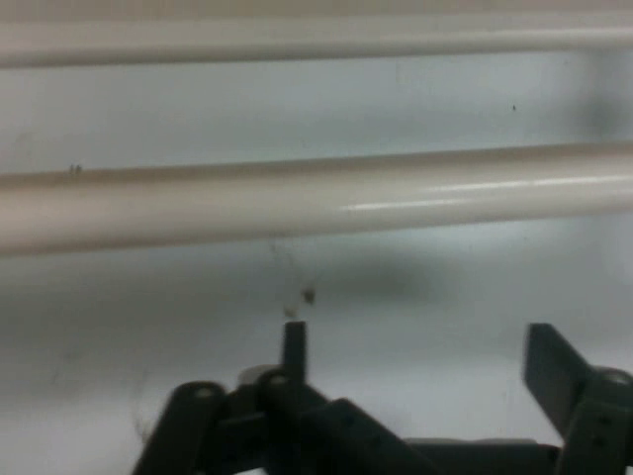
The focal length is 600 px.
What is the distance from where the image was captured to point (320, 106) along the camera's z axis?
28.8 cm

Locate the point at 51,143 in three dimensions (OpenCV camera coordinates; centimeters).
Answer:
(-11.9, -4.2, 27.2)

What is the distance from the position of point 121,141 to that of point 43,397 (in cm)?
12.0

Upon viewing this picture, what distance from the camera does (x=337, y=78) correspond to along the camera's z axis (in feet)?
0.94

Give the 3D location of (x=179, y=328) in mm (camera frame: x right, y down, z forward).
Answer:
(-64, 42, 277)

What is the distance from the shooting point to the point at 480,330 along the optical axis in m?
0.30

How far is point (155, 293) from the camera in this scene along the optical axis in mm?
276

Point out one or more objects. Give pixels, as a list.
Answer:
- cream handle bar (316, 203)

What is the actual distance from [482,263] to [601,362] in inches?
3.17

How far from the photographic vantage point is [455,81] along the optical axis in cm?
29.5

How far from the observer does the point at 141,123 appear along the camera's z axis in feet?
0.91

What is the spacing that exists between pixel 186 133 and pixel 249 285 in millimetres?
77

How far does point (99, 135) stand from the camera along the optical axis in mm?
274

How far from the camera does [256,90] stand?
11.12 inches

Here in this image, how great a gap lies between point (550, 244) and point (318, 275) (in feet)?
0.39
